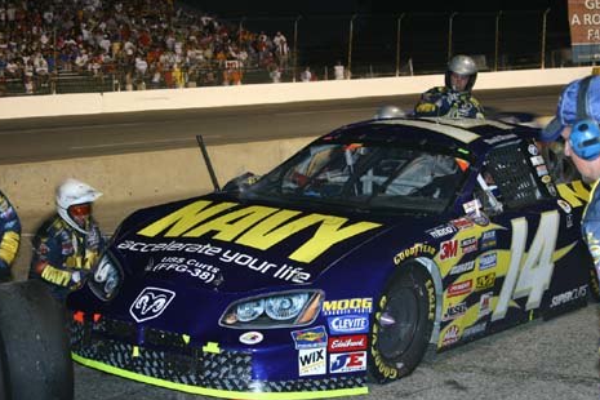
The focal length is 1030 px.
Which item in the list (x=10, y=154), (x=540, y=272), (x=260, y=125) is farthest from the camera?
(x=260, y=125)

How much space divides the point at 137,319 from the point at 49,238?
61.3 inches

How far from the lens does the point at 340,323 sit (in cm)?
536

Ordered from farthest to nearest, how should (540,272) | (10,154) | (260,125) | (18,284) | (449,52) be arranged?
1. (449,52)
2. (260,125)
3. (10,154)
4. (540,272)
5. (18,284)

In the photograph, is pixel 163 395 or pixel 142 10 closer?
pixel 163 395

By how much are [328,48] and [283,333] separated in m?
26.8

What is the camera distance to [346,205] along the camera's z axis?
6.47 metres

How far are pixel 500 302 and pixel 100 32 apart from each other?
85.1ft

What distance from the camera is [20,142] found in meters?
19.4

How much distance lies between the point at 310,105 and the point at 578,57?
36.5 ft

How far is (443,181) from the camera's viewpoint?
6.59m

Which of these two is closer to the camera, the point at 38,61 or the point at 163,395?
the point at 163,395

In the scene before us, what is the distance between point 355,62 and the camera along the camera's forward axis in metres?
31.7

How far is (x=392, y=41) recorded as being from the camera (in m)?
31.9

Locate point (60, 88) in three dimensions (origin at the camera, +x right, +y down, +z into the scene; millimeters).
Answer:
(-6048, -2813, 26127)

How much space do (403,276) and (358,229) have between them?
40 centimetres

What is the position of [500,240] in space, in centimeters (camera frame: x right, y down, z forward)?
(125, 25, 641)

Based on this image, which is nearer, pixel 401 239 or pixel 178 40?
pixel 401 239

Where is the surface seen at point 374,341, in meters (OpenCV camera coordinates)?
(0.40, 0.75, 5.48)

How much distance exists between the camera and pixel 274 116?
2468 centimetres

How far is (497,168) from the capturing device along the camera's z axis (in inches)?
268

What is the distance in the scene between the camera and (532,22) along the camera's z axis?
34.5 metres

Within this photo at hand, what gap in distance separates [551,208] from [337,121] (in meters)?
16.2
